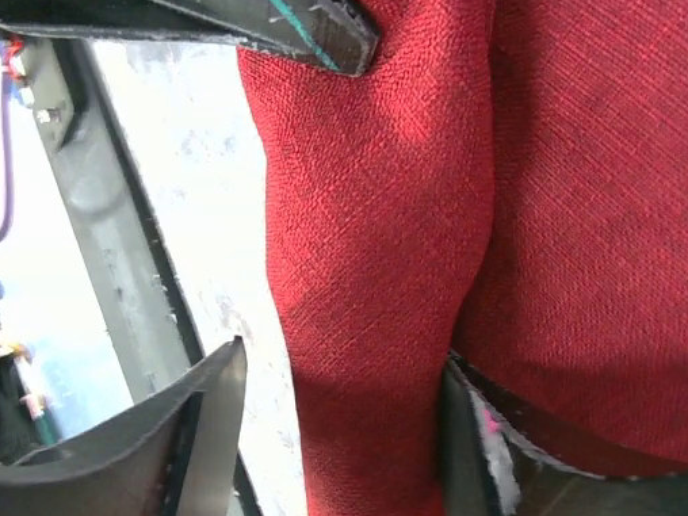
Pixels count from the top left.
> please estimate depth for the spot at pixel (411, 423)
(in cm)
12.3 cm
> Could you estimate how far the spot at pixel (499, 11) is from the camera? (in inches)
4.5 in
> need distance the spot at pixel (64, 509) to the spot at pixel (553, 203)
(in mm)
104 mm
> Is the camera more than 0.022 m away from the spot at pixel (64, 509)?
yep
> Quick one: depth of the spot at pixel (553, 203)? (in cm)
11.5 cm
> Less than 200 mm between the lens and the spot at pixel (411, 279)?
yep
